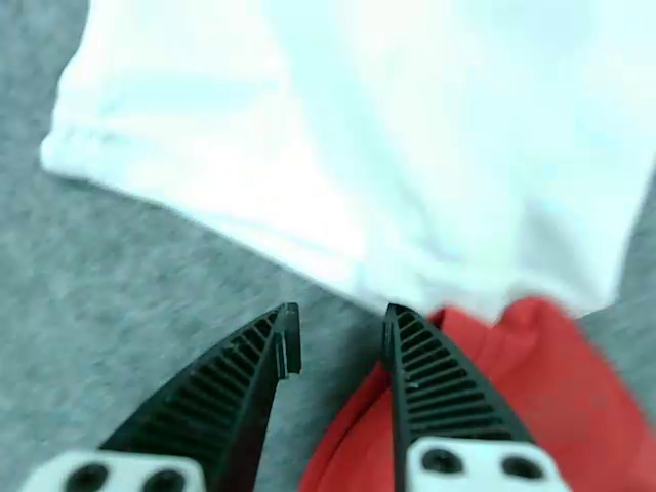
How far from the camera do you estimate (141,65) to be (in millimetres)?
124

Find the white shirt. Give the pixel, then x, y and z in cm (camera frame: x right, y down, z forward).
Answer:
(338,134), at (0.6, -3.1, 13.5)

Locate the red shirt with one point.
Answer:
[513,401]

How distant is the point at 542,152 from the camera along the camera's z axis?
13.8 cm

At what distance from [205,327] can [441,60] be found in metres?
0.104

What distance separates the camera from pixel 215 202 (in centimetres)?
13.3

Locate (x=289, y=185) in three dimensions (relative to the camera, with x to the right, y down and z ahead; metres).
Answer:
(-0.008, -0.017, 0.136)

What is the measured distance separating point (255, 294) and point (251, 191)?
0.032 meters

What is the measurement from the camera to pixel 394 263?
0.140 m

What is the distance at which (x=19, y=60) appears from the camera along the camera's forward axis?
12.4cm

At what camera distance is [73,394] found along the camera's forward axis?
139 millimetres

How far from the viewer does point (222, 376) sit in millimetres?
100

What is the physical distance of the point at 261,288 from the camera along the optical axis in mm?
142

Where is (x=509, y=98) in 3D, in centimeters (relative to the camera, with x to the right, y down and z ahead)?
(5.6, -4.2, 13.5)

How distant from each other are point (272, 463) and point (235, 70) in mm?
121

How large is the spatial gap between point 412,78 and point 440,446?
9.7 centimetres
